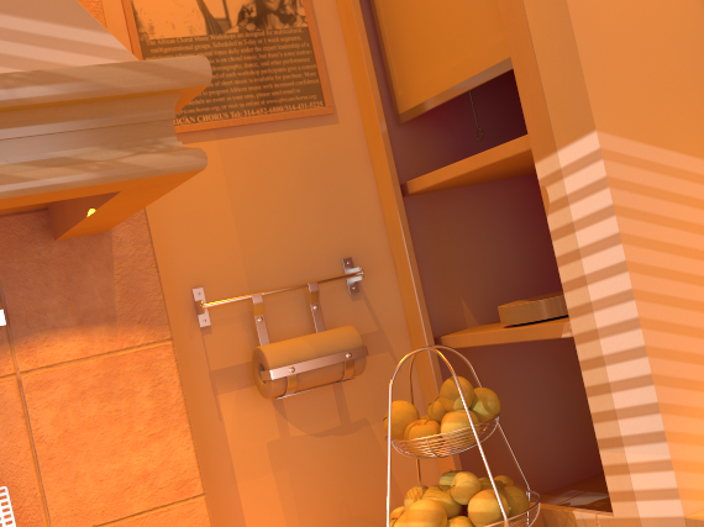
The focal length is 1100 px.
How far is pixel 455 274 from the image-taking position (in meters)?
2.22

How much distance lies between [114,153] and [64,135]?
57mm

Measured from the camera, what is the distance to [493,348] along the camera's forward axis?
223 cm

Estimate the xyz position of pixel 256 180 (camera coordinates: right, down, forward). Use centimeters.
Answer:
(-18, -15, 206)

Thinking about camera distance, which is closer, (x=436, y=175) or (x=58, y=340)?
(x=58, y=340)

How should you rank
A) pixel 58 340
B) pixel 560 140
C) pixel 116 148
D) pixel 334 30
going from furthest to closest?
1. pixel 334 30
2. pixel 58 340
3. pixel 560 140
4. pixel 116 148

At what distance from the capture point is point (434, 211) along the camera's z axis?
2214 millimetres

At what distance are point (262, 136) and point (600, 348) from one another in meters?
0.80

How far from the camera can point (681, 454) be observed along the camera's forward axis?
5.01ft

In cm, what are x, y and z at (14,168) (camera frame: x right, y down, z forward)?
(-37, -10, 123)

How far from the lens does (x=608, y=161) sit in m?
1.53

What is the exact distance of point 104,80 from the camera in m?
1.24

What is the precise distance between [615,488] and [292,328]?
2.27ft

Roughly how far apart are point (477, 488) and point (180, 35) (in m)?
0.98

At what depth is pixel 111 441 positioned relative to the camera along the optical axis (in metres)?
1.75

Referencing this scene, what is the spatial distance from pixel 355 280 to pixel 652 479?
2.48ft

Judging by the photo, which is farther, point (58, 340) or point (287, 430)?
point (287, 430)

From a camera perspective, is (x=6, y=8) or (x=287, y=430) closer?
(x=6, y=8)

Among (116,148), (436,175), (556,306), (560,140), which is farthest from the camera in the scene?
(436,175)

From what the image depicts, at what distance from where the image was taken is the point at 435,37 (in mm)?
1995

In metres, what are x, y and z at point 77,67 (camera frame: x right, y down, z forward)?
(-0.30, -0.22, 1.24)

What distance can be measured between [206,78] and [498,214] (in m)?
1.10

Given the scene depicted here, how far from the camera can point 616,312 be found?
1566 mm
